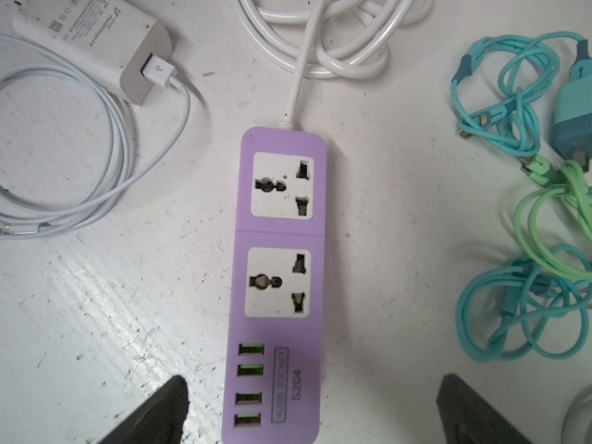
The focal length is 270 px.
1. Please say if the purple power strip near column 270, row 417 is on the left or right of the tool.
left
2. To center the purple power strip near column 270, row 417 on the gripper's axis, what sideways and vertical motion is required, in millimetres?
left by 21 mm / down by 49 mm
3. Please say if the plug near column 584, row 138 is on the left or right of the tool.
right
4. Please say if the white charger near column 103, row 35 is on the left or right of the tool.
left
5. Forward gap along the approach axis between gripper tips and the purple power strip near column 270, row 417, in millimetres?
20 mm
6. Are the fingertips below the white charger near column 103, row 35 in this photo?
yes
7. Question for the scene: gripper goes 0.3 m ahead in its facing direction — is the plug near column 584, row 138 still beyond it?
no
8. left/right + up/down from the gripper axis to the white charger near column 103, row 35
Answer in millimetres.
left by 116 mm / up by 113 mm
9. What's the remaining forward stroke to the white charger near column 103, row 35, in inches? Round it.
5 in
